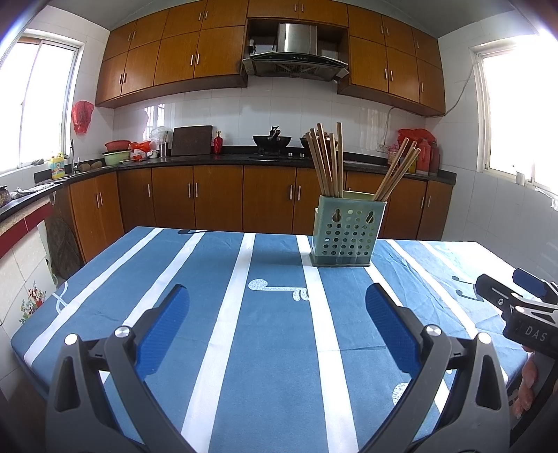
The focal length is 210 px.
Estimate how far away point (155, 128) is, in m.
1.799
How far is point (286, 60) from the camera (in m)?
1.300
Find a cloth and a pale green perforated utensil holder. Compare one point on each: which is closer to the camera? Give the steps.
Cloth: at (278, 359), depth ≈ 21.2 cm
Pale green perforated utensil holder: at (347, 224), depth ≈ 38.6 cm
Compare the depths: 21.2 < 38.6
Closer to the camera: cloth
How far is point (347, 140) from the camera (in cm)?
194.2
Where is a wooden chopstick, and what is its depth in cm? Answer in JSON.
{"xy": [340, 183], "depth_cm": 34.9}
